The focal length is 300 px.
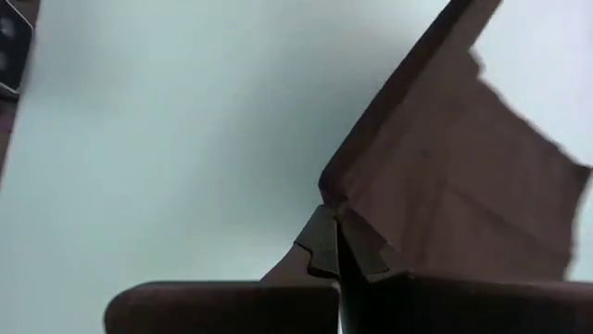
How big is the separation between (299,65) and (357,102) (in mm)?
62

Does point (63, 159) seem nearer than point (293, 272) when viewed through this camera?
No

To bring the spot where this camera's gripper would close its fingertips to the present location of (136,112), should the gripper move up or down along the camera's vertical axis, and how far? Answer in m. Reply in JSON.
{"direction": "up", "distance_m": 0.057}

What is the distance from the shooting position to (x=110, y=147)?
197 millimetres

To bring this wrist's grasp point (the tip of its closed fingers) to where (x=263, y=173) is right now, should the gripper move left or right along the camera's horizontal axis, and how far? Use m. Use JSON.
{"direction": "left", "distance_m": 0.039}

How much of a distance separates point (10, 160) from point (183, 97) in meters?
0.11

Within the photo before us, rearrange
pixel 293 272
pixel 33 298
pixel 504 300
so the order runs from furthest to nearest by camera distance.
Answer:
pixel 33 298, pixel 293 272, pixel 504 300

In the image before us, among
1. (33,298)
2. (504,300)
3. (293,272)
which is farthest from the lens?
(33,298)

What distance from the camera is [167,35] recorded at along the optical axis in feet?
0.71

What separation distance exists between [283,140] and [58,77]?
0.506 feet

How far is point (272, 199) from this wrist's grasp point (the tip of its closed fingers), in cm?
13.1

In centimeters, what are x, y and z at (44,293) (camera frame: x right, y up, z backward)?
(-15.3, -7.4, -17.8)

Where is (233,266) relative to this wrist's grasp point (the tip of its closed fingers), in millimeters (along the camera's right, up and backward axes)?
(-59, -53, -111)

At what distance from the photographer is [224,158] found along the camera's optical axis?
0.738 ft

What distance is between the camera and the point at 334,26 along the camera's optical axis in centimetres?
27.5

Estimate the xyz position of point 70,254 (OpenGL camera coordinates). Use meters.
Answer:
(-0.143, -0.053, -0.185)

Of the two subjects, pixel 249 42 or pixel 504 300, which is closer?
pixel 504 300

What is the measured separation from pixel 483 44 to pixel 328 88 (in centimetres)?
21.6

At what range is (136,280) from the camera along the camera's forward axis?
0.20 metres

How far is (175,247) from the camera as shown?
20.7 cm

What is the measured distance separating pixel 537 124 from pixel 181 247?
1.398ft

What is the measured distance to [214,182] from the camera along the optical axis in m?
0.22

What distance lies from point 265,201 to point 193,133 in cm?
7.4

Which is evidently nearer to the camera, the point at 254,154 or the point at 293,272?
the point at 293,272

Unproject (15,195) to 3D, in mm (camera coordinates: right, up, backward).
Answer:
(-168, -16, -175)

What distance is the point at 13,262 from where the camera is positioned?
0.566ft

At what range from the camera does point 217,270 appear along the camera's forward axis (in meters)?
0.22
